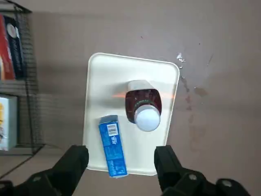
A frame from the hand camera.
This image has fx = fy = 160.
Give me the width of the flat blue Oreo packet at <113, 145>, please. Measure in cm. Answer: 5.4
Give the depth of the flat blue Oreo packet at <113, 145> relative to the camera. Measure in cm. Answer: 44.9
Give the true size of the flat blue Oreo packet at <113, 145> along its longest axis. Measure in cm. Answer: 18.6
